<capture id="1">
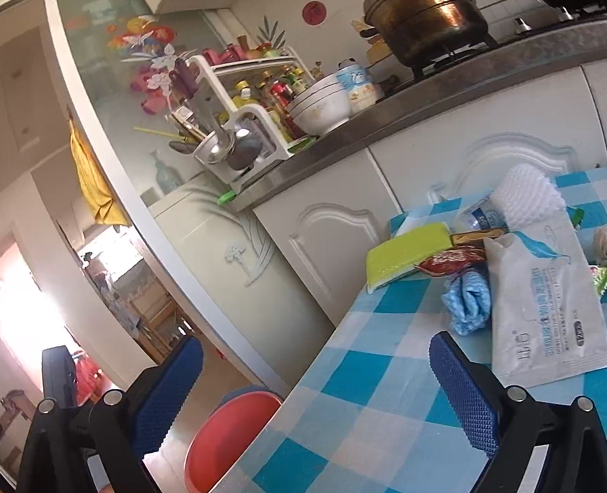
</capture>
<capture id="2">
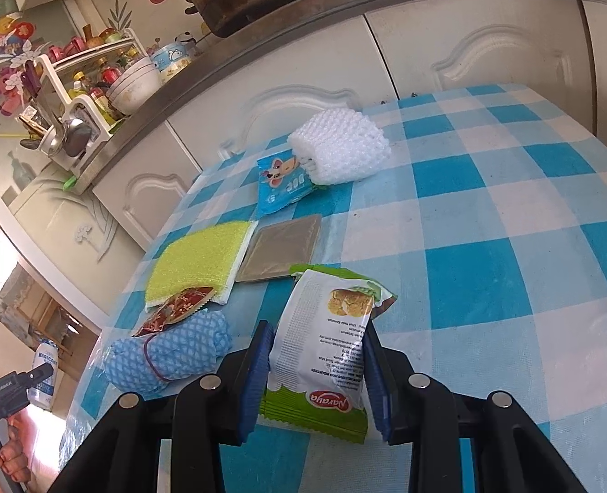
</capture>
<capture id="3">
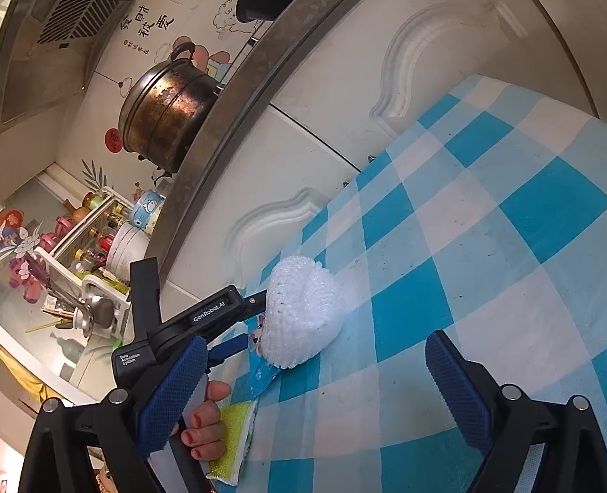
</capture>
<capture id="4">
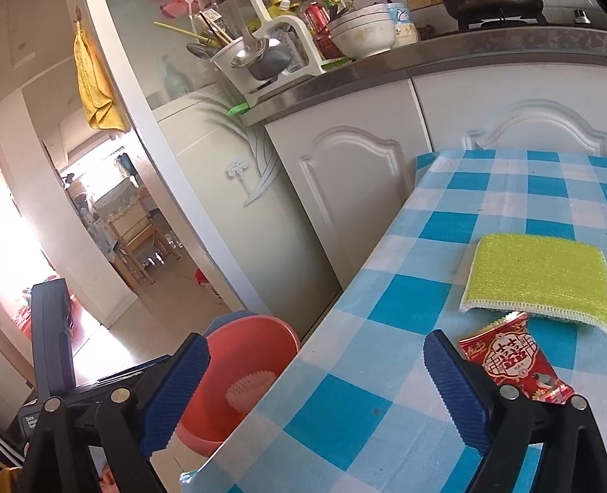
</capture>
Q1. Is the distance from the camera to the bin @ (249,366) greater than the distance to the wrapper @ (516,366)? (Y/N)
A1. Y.

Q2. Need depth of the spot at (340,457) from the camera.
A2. The camera is 136 millimetres from the spot at (340,457).

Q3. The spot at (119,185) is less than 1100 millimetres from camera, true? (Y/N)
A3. N.

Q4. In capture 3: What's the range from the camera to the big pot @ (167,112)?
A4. Around 494 millimetres.

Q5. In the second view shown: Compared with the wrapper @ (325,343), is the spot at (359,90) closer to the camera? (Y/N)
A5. N.

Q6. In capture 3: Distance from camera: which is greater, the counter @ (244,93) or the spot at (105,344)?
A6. I'd go with the spot at (105,344).

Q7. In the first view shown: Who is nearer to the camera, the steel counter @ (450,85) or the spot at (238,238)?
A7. The steel counter @ (450,85) is closest.

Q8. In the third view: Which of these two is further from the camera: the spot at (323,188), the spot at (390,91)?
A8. The spot at (323,188).

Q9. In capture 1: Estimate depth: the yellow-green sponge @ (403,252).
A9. About 342 millimetres.

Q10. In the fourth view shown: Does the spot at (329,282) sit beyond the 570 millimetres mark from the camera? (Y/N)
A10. Y.

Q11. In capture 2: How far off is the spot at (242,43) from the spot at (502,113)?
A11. It's about 376 millimetres.

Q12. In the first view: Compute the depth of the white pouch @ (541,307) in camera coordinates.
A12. Roughly 145 millimetres from the viewpoint.

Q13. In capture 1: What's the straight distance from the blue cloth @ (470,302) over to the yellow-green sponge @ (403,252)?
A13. My estimate is 161 millimetres.

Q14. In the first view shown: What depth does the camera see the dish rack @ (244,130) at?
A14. The camera is 604 millimetres from the dish rack @ (244,130).

